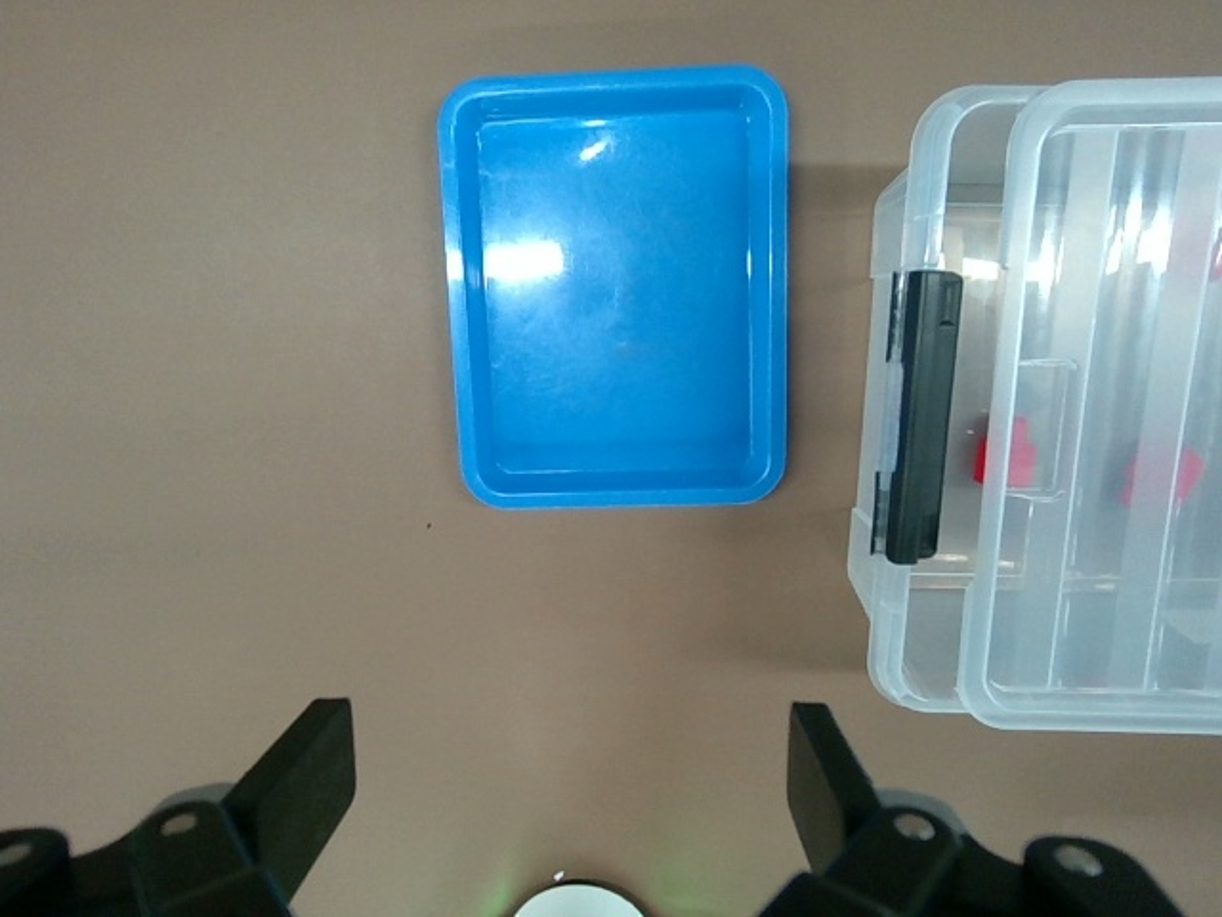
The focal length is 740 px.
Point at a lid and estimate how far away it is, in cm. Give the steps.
Location: (613, 201)
Endpoints: (612, 73), (621, 505)
Apparent size = √((621 - 612)² + (505 - 73)²) = 432 px
Physical size ≈ 33.0 cm
Depth = focal length × physical size / apparent size = 740 × 33.0 / 432 = 56.5 cm
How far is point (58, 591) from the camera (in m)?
0.668
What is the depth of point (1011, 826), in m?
0.688
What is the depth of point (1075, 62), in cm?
56.0
